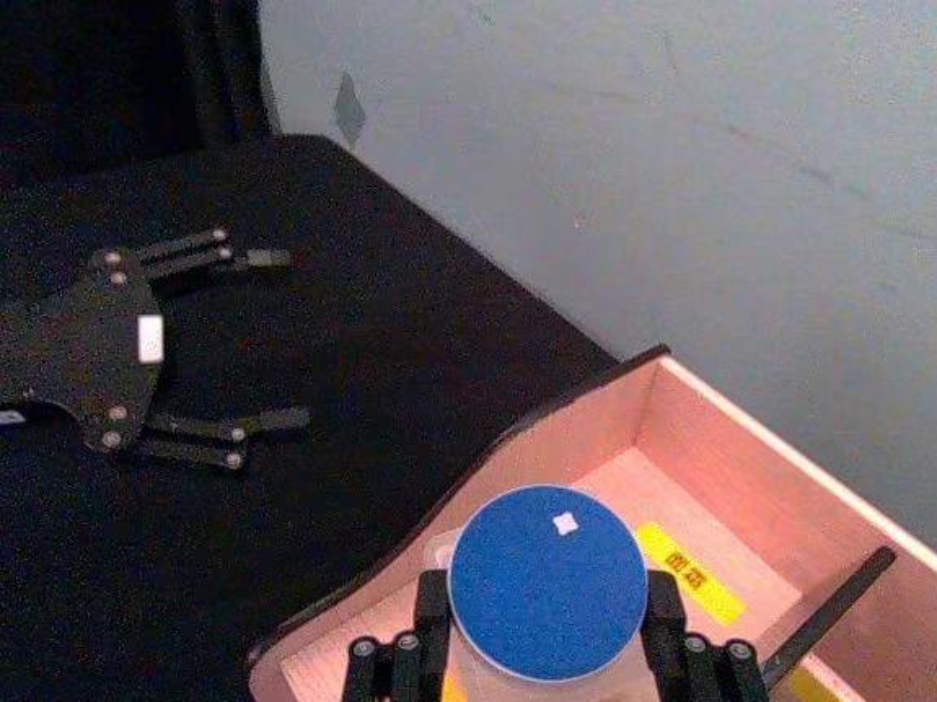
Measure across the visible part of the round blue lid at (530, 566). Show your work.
Real span ≈ 4.6 cm
Endpoints: (477, 513), (619, 654)
Span in pixels = √((619 − 477)² + (654 − 513)²) = 200 px
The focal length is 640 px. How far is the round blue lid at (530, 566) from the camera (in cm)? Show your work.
Depth = focal length × real span / span in pixels = 640 × 4.6 / 200 = 14.7 cm
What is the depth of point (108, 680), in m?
0.286
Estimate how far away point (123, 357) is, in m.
0.240
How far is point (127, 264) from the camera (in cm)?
25.8
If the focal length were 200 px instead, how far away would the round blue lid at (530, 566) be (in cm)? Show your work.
Depth = focal length × real span / span in pixels = 200 × 4.6 / 200 = 4.6 cm
